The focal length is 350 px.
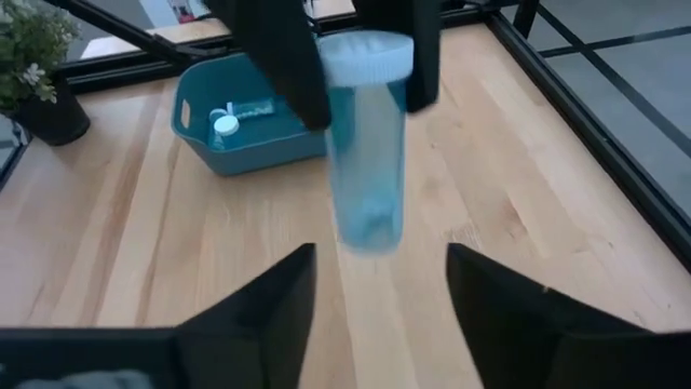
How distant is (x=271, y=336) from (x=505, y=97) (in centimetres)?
48.1

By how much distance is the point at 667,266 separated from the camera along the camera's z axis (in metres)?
0.303

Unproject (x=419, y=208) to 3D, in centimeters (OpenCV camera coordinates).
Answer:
(7.6, 1.2, 36.8)

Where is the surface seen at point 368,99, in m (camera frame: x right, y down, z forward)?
(0.005, -0.022, 0.079)

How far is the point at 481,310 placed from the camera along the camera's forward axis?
83mm

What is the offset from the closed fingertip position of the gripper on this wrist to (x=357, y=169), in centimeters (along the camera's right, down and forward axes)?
(-0.8, -2.6, -1.9)

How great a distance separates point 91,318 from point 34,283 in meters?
0.090

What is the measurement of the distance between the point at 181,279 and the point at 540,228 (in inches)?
14.05

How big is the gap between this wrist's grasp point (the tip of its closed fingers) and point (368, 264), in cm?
23.1

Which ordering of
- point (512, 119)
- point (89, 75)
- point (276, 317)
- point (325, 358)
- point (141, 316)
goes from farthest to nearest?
point (89, 75) → point (512, 119) → point (141, 316) → point (325, 358) → point (276, 317)

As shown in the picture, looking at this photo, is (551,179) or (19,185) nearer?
(551,179)

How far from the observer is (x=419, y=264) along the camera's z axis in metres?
0.330

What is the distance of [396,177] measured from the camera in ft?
0.313

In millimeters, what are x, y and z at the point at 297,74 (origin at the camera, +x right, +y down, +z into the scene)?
(-10, -26, 74)

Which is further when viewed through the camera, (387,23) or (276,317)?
(387,23)

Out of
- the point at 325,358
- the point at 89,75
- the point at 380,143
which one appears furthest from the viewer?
the point at 89,75

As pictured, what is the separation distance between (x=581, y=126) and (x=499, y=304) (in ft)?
1.355

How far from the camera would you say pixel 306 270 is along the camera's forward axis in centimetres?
8.6

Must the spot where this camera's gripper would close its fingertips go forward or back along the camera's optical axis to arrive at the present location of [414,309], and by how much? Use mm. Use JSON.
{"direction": "forward", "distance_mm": 195}

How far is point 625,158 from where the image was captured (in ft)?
1.169

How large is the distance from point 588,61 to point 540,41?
0.283 metres

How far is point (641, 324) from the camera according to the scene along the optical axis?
278 millimetres

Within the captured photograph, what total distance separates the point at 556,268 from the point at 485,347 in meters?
0.281

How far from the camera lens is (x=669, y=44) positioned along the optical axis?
1854 mm

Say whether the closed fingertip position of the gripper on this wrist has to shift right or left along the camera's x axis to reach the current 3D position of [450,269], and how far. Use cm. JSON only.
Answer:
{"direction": "right", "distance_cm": 2.0}

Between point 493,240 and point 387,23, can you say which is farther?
point 493,240

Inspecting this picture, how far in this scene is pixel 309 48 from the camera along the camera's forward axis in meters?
0.074
